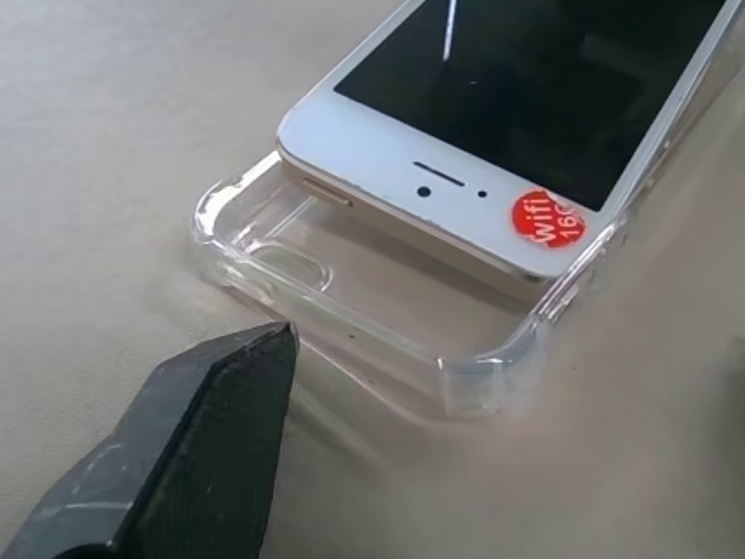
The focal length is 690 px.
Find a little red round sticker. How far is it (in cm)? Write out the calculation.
Location: (545, 222)
Opposite edges: (516, 202), (576, 240)
Size in pixels = √((576 - 516)² + (240 - 202)²) = 71 px
True size ≈ 1.1 cm
Depth = focal length · true size / size in pixels = 690 · 1.1 / 71 = 10.7 cm
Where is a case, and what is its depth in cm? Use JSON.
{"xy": [441, 343], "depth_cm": 10.8}
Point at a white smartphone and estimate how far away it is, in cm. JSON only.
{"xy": [498, 131], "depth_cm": 11.8}
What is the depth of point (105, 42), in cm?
14.6
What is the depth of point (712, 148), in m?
0.137
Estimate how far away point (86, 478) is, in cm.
6.0
